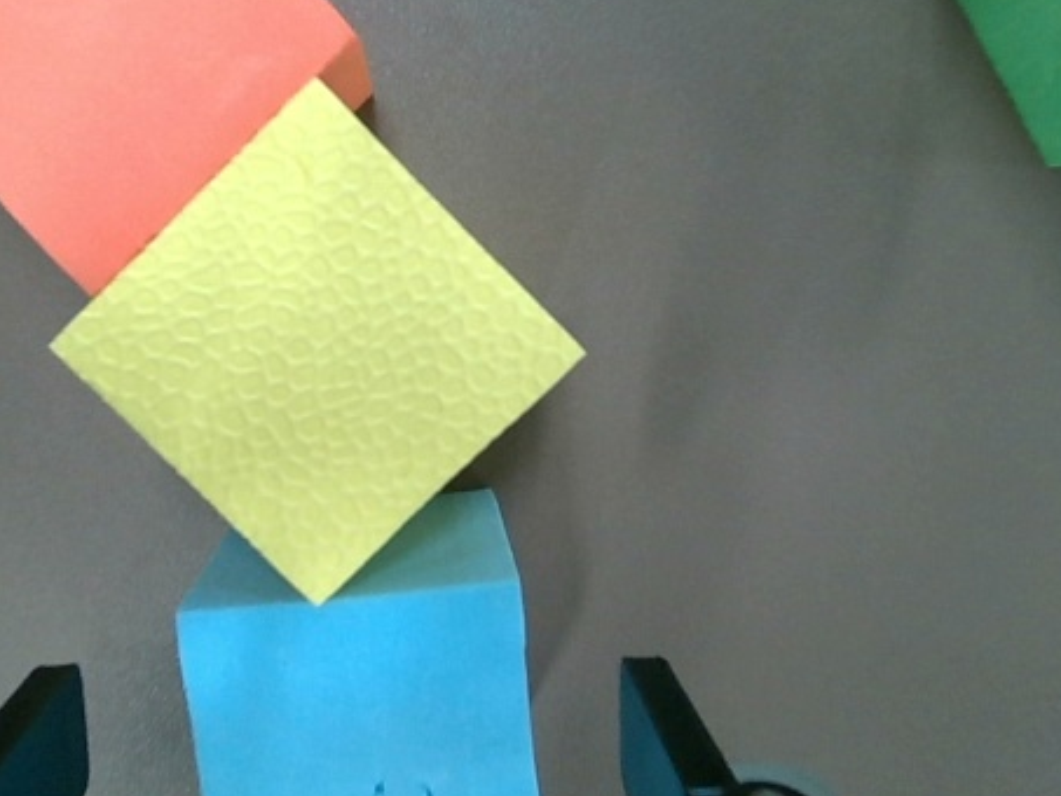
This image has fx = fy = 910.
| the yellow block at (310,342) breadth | 6.0 centimeters |
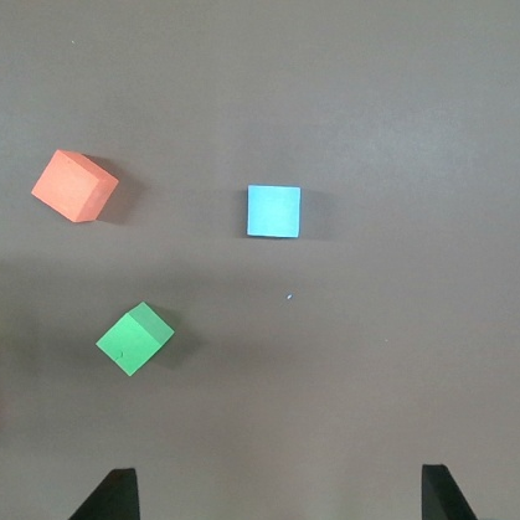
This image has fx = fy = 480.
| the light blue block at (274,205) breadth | 6.0 centimeters |
